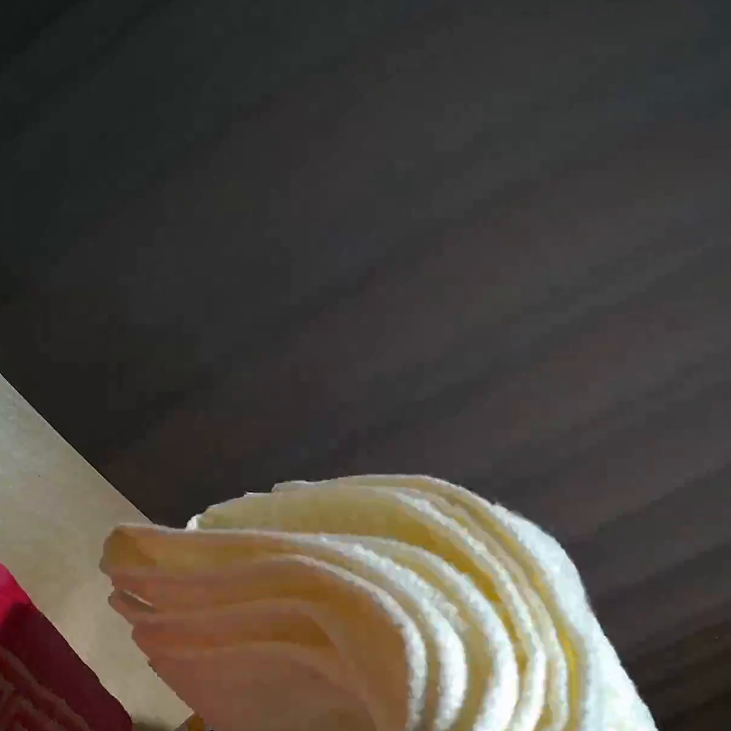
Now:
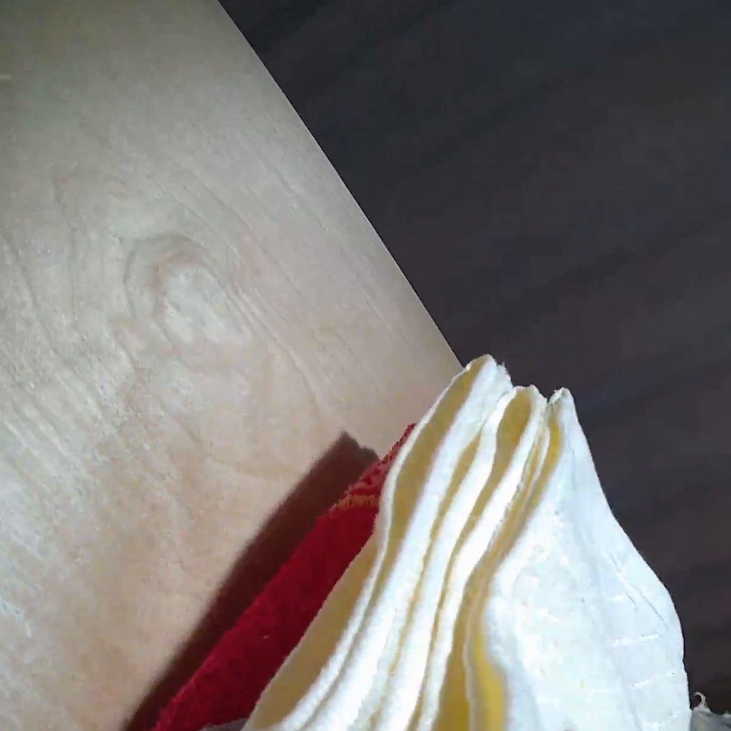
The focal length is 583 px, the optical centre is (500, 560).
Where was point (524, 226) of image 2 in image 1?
[236, 256]
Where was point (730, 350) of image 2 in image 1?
[470, 371]
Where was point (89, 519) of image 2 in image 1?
out of view
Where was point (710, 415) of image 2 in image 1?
[462, 437]
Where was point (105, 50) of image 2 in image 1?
out of view
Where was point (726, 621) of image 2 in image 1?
hidden
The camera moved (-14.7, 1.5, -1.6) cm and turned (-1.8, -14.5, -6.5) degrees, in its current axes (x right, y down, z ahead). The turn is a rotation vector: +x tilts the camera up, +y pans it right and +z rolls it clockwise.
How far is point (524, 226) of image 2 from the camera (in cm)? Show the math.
Match in image 1: (236, 256)
Lens distortion: too large to triangulate
Depth by eye ≈ 80.7 cm
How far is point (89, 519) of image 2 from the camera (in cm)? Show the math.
Match in image 1: out of view, so can't triangulate
Depth by eye ≈ 13.7 cm
